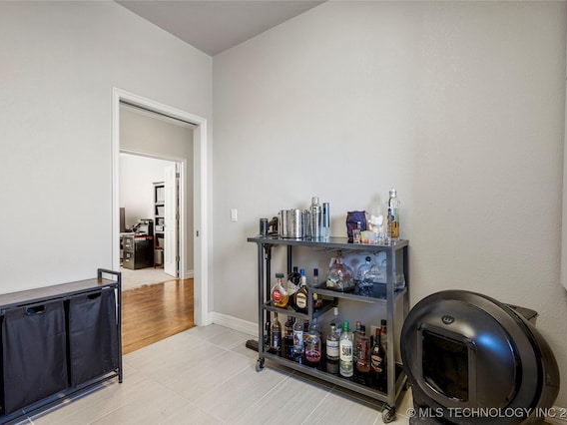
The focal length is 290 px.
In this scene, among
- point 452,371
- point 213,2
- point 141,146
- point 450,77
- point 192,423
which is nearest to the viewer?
point 452,371

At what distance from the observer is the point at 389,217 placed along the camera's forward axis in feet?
6.24

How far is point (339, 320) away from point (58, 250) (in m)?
2.08

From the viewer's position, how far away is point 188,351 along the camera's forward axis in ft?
7.70

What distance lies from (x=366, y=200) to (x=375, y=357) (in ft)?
3.41

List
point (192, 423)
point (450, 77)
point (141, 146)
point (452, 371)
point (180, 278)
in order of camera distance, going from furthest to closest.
point (180, 278) → point (141, 146) → point (450, 77) → point (192, 423) → point (452, 371)

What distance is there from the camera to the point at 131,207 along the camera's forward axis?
22.9 feet

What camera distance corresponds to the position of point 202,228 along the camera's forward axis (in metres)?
2.92

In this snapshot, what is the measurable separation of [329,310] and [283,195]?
1026mm

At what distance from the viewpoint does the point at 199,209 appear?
294 centimetres

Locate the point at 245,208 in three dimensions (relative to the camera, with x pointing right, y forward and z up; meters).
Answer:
(-0.38, 2.75, 0.04)

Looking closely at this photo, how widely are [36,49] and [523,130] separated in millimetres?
2994

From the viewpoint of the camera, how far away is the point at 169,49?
261cm

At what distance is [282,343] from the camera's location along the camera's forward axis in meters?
2.22

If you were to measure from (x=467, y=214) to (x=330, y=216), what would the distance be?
0.88m

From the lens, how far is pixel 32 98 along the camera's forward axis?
1.77m

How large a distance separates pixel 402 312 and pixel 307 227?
86cm

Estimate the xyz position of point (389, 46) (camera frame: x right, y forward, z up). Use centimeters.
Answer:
(73, 202, 115)

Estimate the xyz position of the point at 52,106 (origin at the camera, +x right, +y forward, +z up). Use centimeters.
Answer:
(-157, 186, 72)

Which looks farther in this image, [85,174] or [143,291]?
[143,291]

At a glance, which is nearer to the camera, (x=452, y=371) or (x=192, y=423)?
(x=452, y=371)

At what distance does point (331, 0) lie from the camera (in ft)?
7.35
